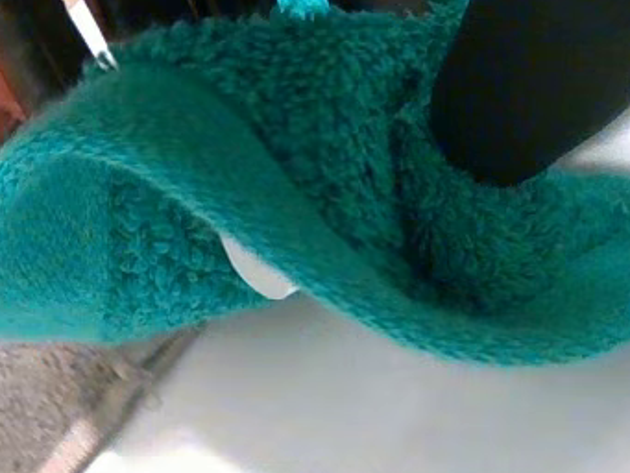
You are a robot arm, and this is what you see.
Say whether the surface at 220,381 is located less than 7.8 centimeters from the camera that shot this. Yes or no?
Answer: no
Camera-wise, the surface at 43,377 or the surface at 327,357, which is closer? Answer in a sentence.
Answer: The surface at 327,357 is in front.
Find the distance between the surface at 80,429 and the camera. Answer in a sentence.
Answer: I'd estimate 16.0 centimeters.
I'd like the distance from the camera to the surface at 242,468. Answer in a sentence.
Answer: It's 13.4 centimeters away.
Would you say the surface at 82,438 sits under 6.5 centimeters away from the camera? Yes or no?
Answer: no
Give me the range from the camera to the surface at 329,368. Answer in a sentence.
Answer: The surface at 329,368 sits about 13.7 centimeters away.
